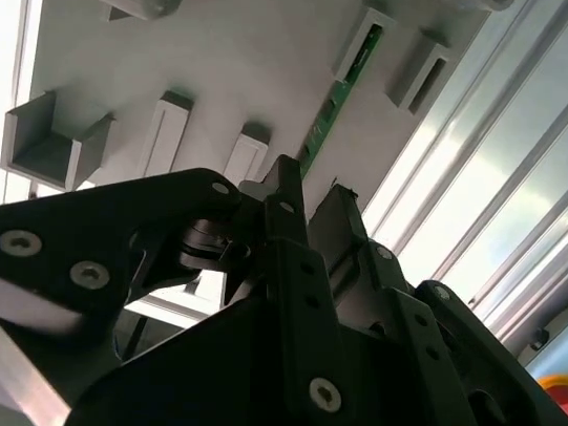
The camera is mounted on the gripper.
Work out how far the point at (316, 353) is from the camera's viewpoint. Use centimeters. Leave out the unit.
Answer: 7.1
how far is it the point at (278, 58) to the point at (224, 182)
Use centimeters. Leave out the unit.
Answer: 12.3
Range to the point at (58, 337) in centimeters? Leave out the unit.
Answer: 6.7
What's the difference between how far the point at (402, 121) is and how far the point at (113, 312) is from the camera in centimeters? Leave out the unit.
Answer: 16.7
